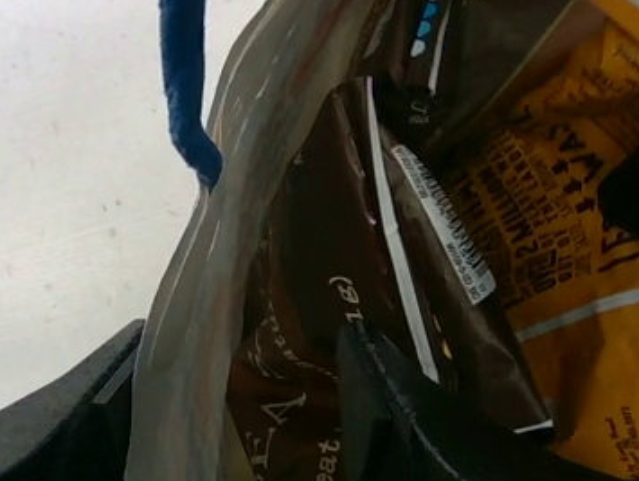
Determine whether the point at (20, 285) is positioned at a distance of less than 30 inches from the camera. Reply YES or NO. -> YES
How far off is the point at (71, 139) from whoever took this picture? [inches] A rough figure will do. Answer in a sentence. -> That's 15 inches.
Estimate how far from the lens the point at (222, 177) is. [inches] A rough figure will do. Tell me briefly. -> Roughly 5 inches.
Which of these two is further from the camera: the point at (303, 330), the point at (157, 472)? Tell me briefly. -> the point at (303, 330)
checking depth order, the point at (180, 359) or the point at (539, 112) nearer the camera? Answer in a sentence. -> The point at (180, 359) is nearer.
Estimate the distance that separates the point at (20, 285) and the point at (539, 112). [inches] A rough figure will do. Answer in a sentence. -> My estimate is 11 inches.
